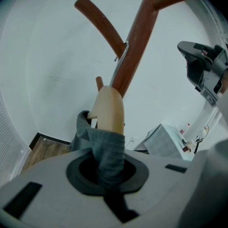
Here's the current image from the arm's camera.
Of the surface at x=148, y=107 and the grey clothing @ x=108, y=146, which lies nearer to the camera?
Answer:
the grey clothing @ x=108, y=146
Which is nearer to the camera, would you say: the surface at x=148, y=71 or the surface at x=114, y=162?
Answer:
the surface at x=114, y=162
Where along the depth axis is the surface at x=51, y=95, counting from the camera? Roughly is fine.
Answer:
40 cm
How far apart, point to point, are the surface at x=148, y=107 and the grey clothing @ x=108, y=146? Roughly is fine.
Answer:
68 cm
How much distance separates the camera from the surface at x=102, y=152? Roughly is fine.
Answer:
7 cm
